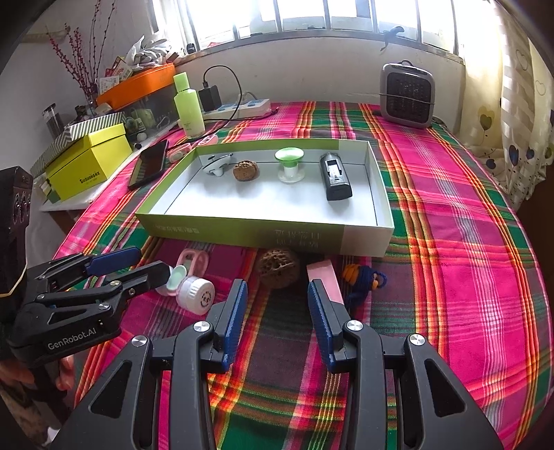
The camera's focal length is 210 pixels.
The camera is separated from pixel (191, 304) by 13.2 cm.
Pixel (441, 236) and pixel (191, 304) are 22.2 cm apart.
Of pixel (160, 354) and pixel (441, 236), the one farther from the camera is pixel (441, 236).
